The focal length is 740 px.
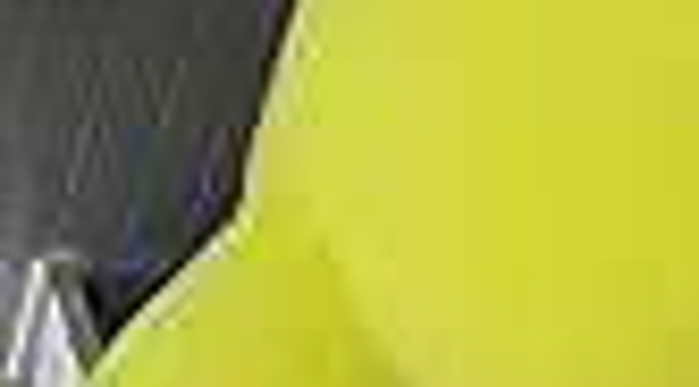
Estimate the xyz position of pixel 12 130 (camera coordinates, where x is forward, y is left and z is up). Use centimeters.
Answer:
(79.1, 34.8, 6.8)

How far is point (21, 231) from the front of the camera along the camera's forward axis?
2.918 ft

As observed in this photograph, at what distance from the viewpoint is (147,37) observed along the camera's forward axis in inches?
30.96

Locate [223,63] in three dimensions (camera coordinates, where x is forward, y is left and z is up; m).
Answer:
(0.856, 0.145, 0.152)

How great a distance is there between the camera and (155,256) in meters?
1.024

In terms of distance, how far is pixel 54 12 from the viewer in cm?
71.7

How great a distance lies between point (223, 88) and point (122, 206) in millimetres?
197

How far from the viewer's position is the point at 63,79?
2.541ft

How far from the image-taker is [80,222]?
921mm

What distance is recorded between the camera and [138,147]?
0.884 m

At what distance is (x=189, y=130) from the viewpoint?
903 millimetres

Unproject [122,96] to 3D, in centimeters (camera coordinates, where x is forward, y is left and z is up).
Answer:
(82.4, 24.8, 10.8)

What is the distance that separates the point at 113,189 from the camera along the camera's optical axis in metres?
0.910
